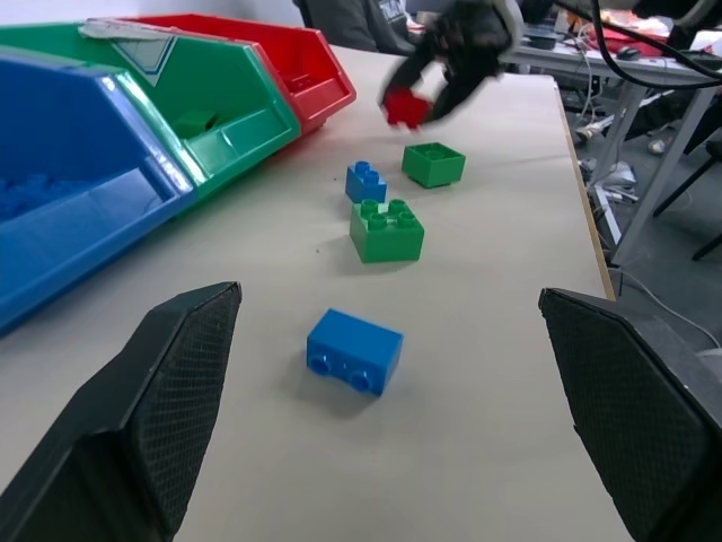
> If you stretched a string from the surface at (192,427) straight to the surface at (226,160), how long would it be? Roughly is fine. Reply in plain English.
Roughly 20 cm.
> The surface at (222,364) is how far from the camera? Roughly is fine. Reply in plain English.
It's about 9 cm away.
> Estimate how far from the lens the surface at (262,382) is. Roughly is fine. Reply in plain English.
16 cm, roughly.
> Can you tell if the surface at (226,160) is closer to the camera than the surface at (408,149)? Write 1 for yes and 0 for no.
1
> So how far away from us is the surface at (660,343) in this picture? Roughly is fine. Reply in plain English.
7 cm from the camera.
> distance camera the surface at (173,189)
Roughly is fine. Reply in plain English.
21 cm from the camera.
> What's the distance from my viewpoint to the surface at (192,427)? Roughly is fine. Reply in plain English.
Approximately 7 cm.
> Let me check the distance from the surface at (408,149) to the surface at (222,364). Roughly is fine. Reply in plain English.
27 cm
